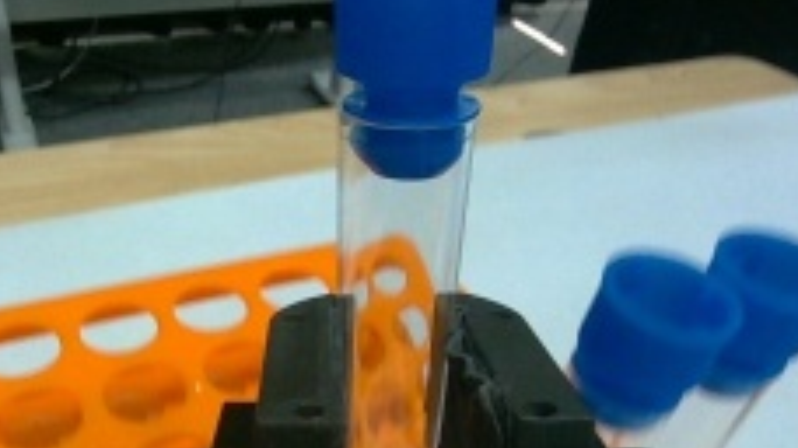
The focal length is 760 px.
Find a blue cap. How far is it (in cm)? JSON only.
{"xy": [659, 323], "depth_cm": 8.5}
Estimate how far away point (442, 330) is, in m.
0.078
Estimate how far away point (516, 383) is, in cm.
7.9
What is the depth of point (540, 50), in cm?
223.1
